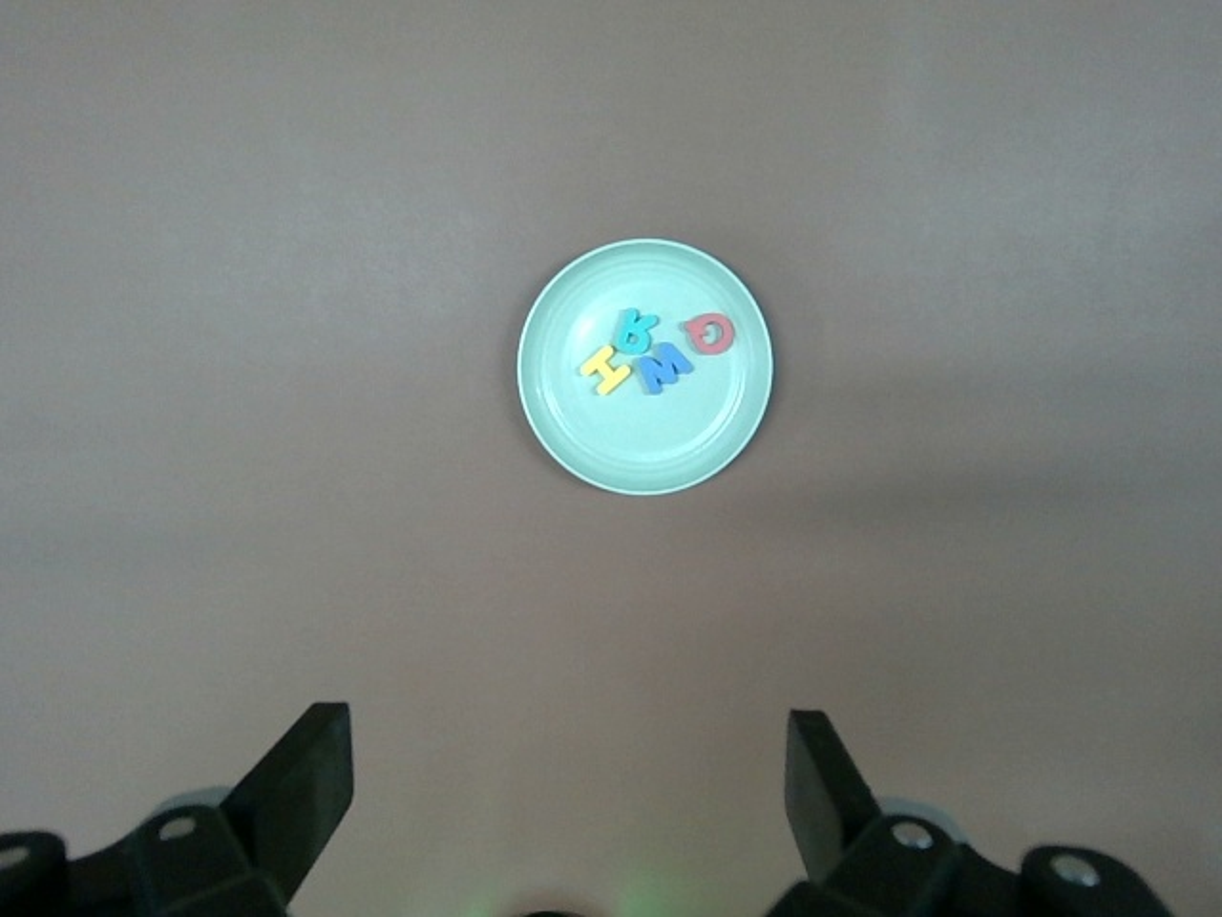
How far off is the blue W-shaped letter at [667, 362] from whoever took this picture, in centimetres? Roughly 59.5 cm from the viewpoint.
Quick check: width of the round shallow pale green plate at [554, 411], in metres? My estimate is 0.199 m.
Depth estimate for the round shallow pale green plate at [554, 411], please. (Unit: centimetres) Approximately 60.1 cm.
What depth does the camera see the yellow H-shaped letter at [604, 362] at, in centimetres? Approximately 59.3 cm.
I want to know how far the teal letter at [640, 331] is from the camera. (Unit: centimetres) Looks like 58.8 cm.
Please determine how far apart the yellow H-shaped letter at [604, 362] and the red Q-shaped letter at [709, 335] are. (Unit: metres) About 0.086 m apart.
